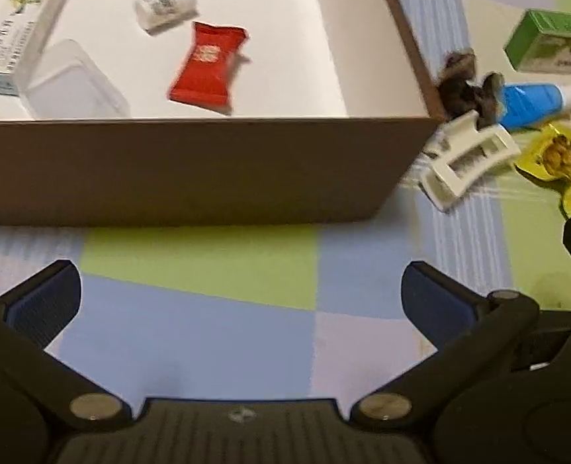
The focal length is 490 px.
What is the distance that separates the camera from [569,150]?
0.38 m

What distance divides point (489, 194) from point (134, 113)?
0.903 feet

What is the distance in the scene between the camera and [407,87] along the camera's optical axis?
0.852ft

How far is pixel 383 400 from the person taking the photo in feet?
0.21

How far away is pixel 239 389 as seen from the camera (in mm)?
274

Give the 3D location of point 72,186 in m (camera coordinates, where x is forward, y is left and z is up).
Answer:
(0.243, 0.112, 0.021)

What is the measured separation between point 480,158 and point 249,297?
0.20 m

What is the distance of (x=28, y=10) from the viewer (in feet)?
1.05

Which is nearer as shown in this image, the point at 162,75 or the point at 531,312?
the point at 531,312

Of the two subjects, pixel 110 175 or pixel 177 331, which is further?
pixel 177 331

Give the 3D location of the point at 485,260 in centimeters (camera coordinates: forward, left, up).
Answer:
(33.6, -14.4, -2.5)

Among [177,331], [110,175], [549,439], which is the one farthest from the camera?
[177,331]

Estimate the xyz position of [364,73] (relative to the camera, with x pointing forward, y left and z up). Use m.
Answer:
(0.321, -0.055, 0.107)

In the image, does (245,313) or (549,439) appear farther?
(245,313)

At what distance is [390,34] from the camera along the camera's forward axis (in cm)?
27.4

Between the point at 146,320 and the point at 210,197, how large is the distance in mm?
82

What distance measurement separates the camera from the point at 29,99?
0.32 meters

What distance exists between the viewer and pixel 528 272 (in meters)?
0.34

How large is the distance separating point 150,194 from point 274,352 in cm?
11.6

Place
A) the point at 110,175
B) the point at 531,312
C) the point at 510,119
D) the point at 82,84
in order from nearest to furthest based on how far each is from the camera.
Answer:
the point at 531,312
the point at 110,175
the point at 82,84
the point at 510,119

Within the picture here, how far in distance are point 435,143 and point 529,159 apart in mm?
89

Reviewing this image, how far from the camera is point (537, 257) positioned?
0.34 m

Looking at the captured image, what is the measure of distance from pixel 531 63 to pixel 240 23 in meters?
0.28
